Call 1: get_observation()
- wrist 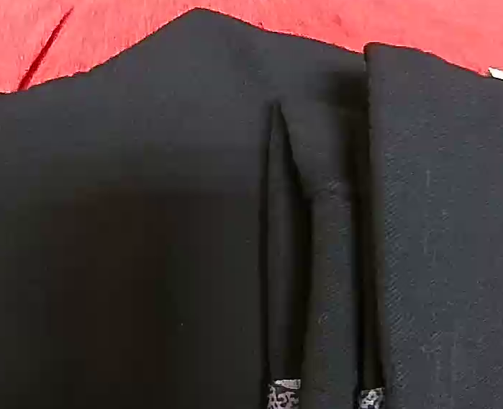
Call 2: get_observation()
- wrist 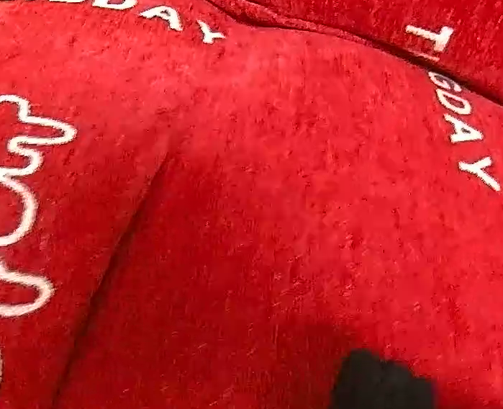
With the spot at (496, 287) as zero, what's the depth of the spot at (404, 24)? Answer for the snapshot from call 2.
9.2cm
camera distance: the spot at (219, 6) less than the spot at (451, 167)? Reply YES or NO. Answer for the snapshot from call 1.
NO
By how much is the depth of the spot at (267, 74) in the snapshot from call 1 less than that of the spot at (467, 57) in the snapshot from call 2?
16.7cm
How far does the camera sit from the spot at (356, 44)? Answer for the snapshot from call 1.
20.2cm
